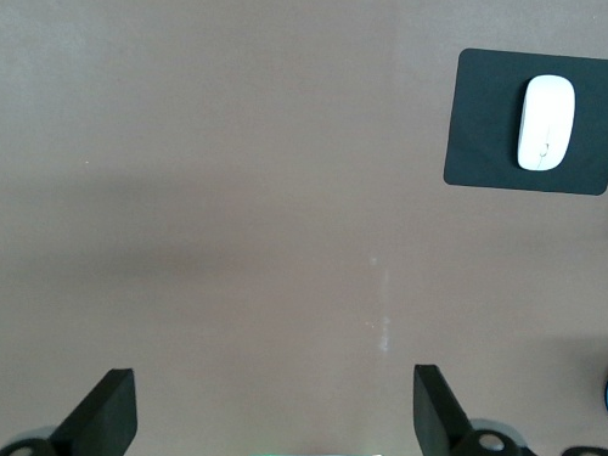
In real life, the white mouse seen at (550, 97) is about 0.111 metres long.
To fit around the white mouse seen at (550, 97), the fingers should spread 0.058 metres.
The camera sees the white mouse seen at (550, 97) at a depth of 0.540 metres.
